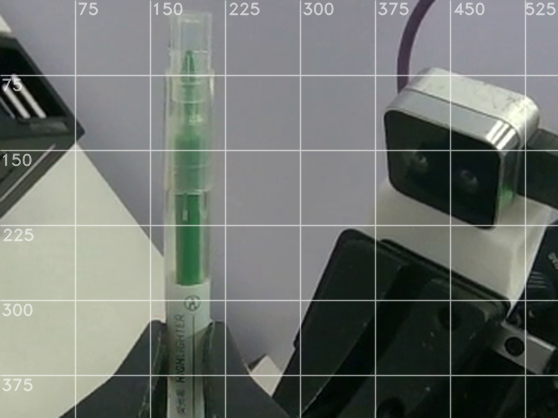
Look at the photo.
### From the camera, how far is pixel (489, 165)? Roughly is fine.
8 in.

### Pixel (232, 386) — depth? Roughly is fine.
4 in.

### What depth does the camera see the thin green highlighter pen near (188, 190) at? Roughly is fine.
5 in.

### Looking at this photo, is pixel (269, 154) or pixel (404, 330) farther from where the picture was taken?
Pixel (269, 154).

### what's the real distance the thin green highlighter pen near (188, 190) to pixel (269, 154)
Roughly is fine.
27 in.

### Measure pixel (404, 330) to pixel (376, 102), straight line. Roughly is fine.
23 in.

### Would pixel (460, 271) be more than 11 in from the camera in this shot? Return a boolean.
False

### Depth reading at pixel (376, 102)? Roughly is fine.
30 in.

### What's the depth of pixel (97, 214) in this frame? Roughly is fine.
30 in.

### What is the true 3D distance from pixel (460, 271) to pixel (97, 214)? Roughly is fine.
23 in.

